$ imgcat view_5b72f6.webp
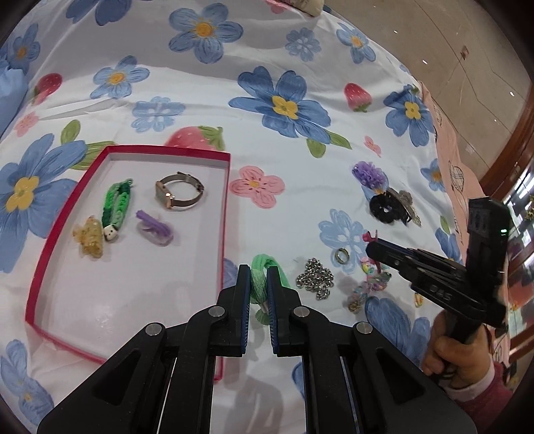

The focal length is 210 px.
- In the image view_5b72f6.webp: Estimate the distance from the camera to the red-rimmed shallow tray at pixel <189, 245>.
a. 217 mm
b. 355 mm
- a
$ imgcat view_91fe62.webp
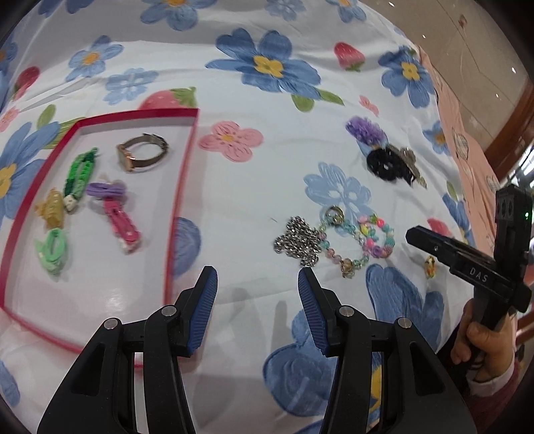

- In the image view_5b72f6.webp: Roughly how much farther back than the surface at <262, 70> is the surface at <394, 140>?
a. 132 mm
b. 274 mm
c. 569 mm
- a
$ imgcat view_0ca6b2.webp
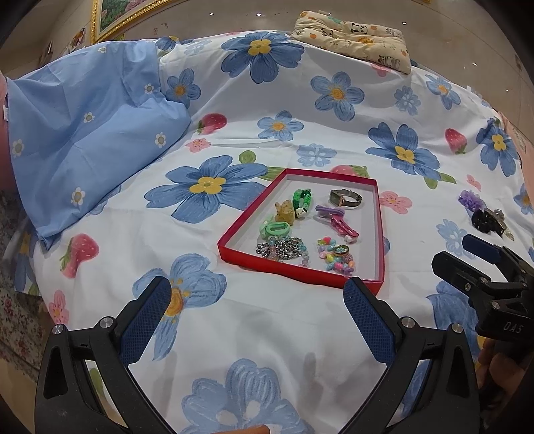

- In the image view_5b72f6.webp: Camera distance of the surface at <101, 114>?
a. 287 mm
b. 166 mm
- a
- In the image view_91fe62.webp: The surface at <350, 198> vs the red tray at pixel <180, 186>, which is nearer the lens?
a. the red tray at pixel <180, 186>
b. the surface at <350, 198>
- a
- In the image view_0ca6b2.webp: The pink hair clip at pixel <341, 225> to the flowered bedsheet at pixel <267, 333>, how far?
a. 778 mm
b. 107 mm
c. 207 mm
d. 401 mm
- c
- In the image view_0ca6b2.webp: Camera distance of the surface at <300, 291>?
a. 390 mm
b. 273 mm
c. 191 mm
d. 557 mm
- c
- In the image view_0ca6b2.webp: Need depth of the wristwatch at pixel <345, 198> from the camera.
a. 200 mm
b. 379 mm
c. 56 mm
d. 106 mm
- b
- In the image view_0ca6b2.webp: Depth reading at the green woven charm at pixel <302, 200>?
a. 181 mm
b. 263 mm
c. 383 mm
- c
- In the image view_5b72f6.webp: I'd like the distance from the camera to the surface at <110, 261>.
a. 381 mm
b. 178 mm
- b
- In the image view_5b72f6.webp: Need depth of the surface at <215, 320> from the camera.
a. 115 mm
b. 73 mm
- b
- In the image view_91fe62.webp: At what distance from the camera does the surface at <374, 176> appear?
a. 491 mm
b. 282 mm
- b
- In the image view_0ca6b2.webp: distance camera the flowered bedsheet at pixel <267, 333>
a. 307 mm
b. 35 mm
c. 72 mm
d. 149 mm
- d
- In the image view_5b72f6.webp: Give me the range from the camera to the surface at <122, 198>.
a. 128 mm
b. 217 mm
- b
